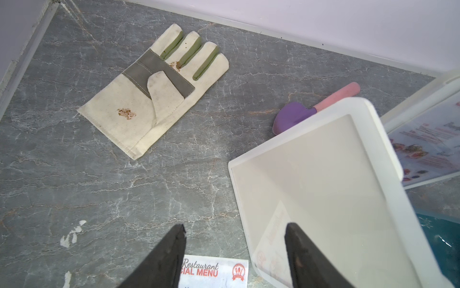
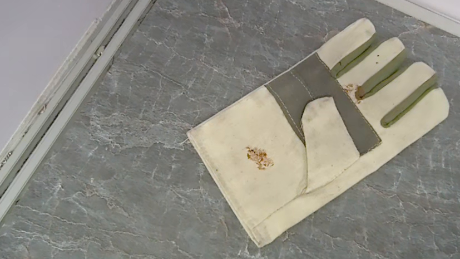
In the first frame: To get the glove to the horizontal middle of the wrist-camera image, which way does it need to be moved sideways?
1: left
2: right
2
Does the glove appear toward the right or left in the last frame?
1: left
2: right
2
